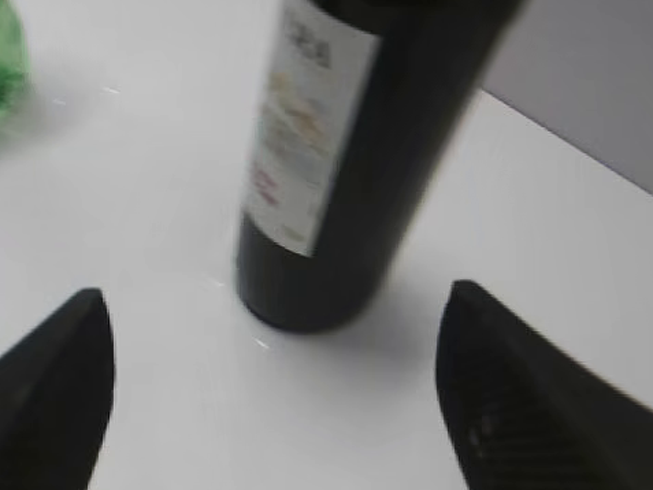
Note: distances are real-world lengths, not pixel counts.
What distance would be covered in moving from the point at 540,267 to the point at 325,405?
108mm

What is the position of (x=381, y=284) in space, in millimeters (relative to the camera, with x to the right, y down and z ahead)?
(19, 13, 236)

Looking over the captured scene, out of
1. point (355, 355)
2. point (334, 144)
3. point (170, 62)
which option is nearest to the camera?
point (334, 144)

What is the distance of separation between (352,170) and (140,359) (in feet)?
0.330

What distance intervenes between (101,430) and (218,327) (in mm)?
119

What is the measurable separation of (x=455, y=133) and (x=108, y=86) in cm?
18.8

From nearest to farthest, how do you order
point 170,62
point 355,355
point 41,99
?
point 355,355 < point 41,99 < point 170,62

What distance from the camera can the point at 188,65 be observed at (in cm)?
32.1

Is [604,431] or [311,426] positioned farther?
[311,426]

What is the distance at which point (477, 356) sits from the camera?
0.348 feet

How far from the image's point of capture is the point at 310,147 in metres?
0.169

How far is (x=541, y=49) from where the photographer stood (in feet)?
1.051

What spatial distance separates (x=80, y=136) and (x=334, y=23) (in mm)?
175

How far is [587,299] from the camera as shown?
0.875ft

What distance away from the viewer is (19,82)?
284mm

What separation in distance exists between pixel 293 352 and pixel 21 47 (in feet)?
0.572

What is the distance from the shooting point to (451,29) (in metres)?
0.140

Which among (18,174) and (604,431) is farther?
(18,174)

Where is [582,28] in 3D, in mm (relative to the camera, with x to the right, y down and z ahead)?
(113, -97, 302)

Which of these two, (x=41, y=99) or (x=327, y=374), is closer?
(x=327, y=374)

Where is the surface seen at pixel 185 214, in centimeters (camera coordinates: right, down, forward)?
(-5.6, -1.2, 26.2)

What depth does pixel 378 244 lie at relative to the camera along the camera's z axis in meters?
0.201

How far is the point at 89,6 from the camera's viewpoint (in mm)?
341
